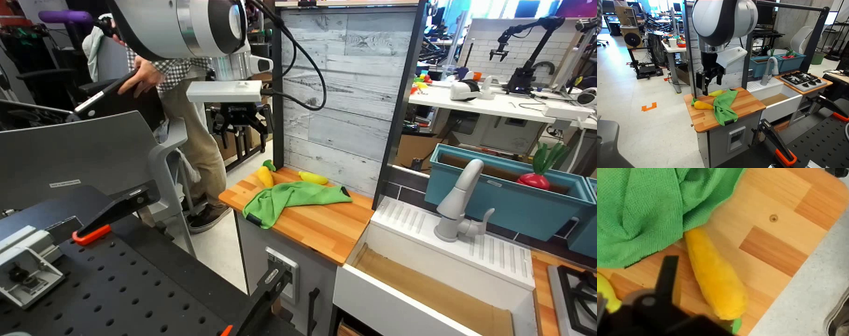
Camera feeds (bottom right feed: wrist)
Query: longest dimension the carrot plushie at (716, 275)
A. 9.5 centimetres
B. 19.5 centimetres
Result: A.
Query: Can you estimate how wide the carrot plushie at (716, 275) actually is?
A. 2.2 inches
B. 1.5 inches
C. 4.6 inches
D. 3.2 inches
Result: B.
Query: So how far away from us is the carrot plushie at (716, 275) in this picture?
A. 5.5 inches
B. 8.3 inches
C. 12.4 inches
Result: C.
